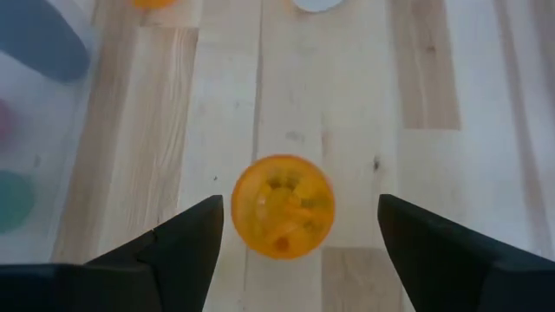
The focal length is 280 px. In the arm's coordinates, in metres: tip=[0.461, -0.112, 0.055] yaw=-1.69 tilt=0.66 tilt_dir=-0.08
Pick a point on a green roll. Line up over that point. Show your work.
Green roll: pixel (16, 190)
Going straight down, the gripper lands at: (305, 207)
Error right in the picture ≈ -0.181 m
Error up in the picture ≈ 0.021 m
Picture right, in the arm's axes = (cos(yaw), sin(yaw)) = (cos(-1.69), sin(-1.69)) = (-0.119, -0.993)
Picture up, in the arm's axes = (-sin(yaw), cos(yaw)) = (0.993, -0.119)
Move = error right × picture right + error up × picture up = -0.181 × (-0.119, -0.993) + 0.021 × (0.993, -0.119) = (0.042, 0.177) m
Goal = tip + move = (0.461, -0.112) + (0.042, 0.177) = (0.503, 0.065) m
Length of the move = √(0.042² + 0.177²) = 0.182 m
Lined up before the move (within 0.02 m)? 0.182 ≥ 0.02, so no
